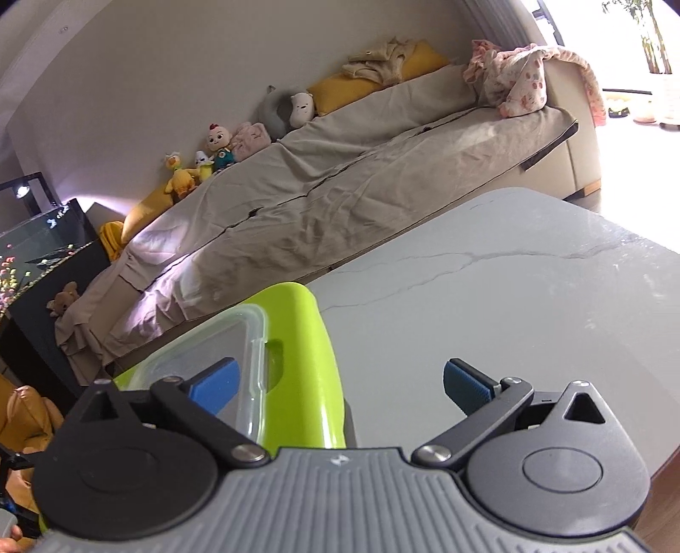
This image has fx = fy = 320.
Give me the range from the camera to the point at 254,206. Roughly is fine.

153 cm

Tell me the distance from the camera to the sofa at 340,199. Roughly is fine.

101 cm

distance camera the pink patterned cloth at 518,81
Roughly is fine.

86 cm

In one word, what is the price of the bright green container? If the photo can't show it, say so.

Unknown

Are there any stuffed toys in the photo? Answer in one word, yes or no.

Yes

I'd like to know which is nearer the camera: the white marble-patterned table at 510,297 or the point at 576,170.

the white marble-patterned table at 510,297

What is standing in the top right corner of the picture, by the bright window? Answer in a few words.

A potted plant

